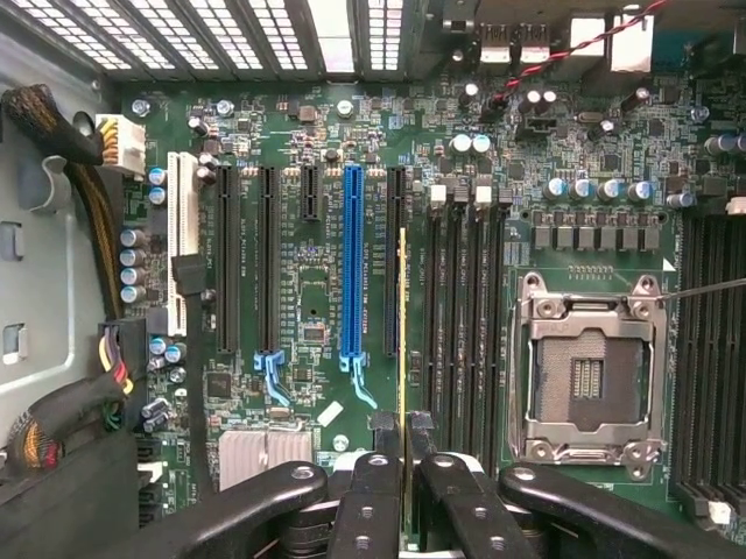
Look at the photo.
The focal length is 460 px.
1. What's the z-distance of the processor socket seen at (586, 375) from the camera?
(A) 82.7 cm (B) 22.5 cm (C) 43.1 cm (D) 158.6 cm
B
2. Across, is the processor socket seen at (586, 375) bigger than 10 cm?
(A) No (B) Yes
A
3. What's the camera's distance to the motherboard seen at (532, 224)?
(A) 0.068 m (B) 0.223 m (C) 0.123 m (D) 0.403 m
B
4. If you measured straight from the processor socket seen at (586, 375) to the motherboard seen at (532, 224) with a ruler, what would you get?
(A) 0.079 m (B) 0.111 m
A
